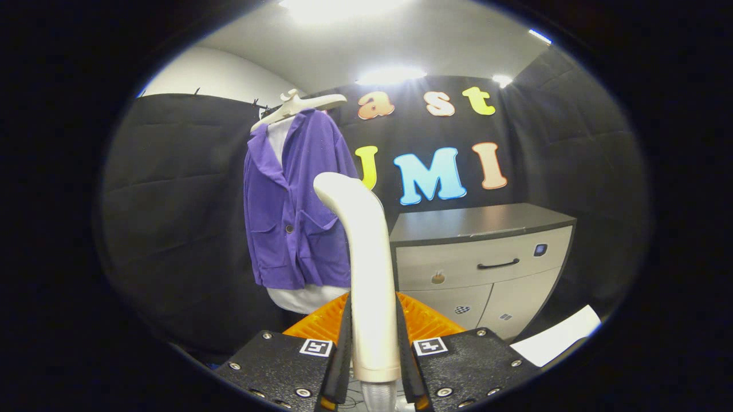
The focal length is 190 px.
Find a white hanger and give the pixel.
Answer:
[298,106]

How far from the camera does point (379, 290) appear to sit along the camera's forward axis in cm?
10.5

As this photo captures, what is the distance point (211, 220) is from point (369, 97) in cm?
128.0

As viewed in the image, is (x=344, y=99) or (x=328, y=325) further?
(x=344, y=99)

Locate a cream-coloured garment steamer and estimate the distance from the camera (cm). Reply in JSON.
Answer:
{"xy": [370, 269], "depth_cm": 11.7}

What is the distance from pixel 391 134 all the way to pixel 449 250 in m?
0.85

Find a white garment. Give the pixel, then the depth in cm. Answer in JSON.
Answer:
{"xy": [303, 297], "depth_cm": 49.3}

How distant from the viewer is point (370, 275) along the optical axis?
0.373 feet

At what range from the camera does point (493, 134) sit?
83.0cm

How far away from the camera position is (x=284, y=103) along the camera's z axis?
19.74 inches

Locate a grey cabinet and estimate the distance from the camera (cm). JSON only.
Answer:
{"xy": [487, 257], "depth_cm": 37.4}

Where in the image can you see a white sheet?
(558, 337)

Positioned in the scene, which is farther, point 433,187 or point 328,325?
point 433,187

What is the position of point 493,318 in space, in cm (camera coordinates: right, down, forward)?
(35.5, 35.1, 37.5)

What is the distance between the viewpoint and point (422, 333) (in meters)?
0.07

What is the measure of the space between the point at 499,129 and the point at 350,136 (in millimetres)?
915

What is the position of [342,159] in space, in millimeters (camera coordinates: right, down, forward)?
(-77, -163, 471)

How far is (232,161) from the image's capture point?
0.91m

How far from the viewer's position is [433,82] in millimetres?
898

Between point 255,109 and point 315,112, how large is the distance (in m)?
1.20

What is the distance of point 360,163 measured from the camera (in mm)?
1029

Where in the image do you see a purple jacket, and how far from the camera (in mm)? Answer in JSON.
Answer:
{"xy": [289, 206], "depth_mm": 464}

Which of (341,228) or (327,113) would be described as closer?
(341,228)
